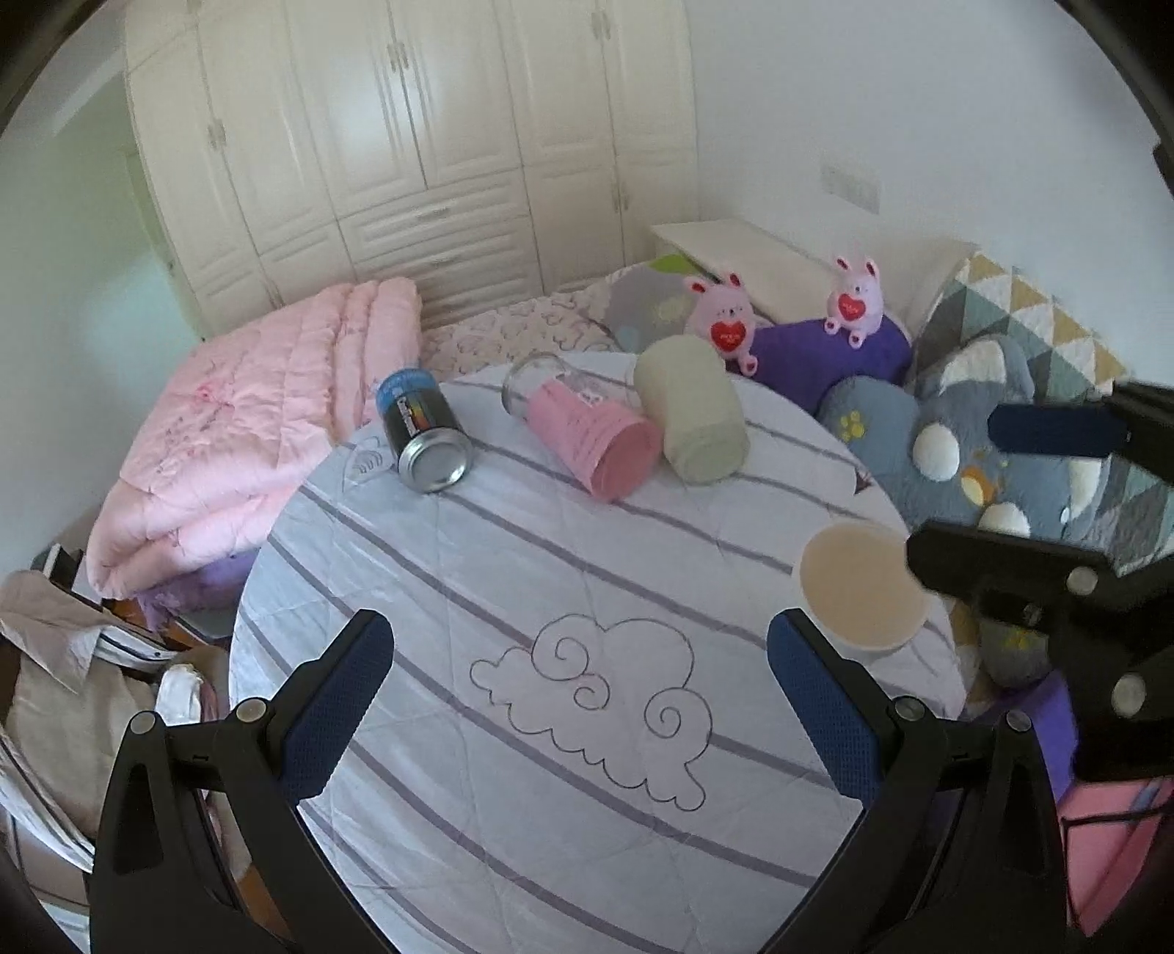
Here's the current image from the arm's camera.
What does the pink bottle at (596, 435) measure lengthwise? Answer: about 14 cm
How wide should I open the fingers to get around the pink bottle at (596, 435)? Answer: about 6 cm
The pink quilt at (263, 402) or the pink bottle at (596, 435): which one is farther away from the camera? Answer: the pink quilt
